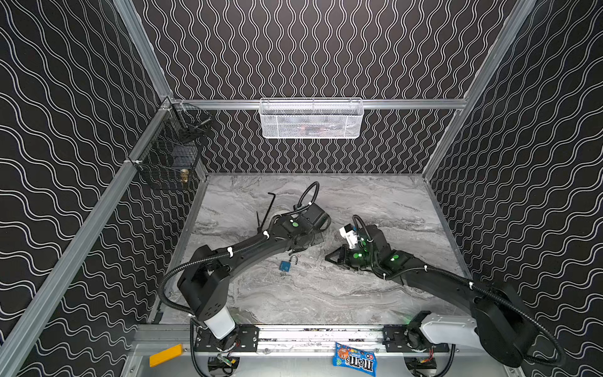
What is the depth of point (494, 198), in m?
0.808
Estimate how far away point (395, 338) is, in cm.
75.1
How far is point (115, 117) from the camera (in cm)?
68.1
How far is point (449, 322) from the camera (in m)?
0.572
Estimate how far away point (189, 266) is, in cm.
42.7
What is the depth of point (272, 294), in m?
0.851
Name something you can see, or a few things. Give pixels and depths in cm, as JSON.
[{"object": "blue padlock", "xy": [284, 265], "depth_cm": 91.2}, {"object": "white mesh basket", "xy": [283, 121], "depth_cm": 104.6}, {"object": "black hex key", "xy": [270, 204], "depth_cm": 109.5}, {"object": "black wire basket", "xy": [172, 154], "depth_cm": 92.4}]
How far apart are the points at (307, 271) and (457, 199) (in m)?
0.717
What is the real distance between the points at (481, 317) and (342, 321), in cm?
45.9
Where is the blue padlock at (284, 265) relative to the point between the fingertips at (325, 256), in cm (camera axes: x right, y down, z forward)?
-14.8, 6.0, 10.1
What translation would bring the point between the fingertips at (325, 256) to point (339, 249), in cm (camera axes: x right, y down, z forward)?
4.3, -3.6, -4.6
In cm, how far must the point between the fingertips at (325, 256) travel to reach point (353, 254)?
12.2
